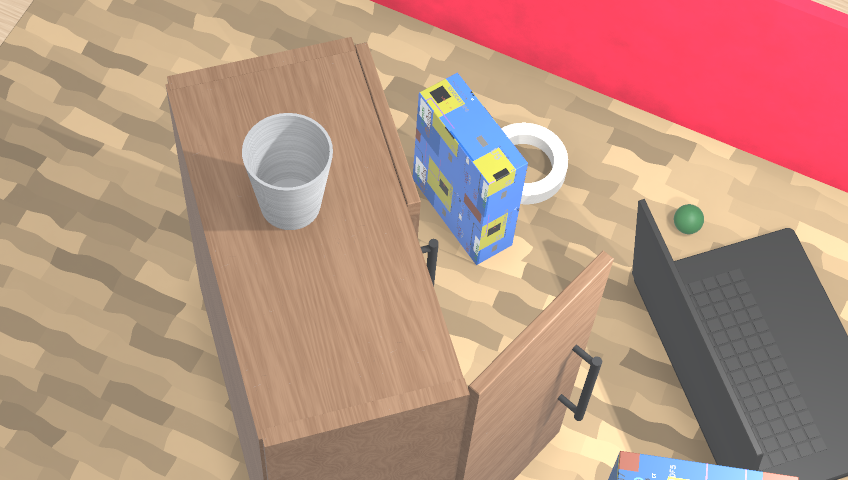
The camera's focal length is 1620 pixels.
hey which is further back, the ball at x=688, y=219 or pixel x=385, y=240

ball at x=688, y=219

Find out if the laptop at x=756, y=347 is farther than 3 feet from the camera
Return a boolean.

True

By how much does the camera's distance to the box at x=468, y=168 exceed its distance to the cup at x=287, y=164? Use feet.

1.2

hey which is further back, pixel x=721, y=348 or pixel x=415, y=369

pixel x=721, y=348

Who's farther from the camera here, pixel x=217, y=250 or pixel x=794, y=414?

pixel x=794, y=414

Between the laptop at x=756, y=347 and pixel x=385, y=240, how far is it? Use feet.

2.2

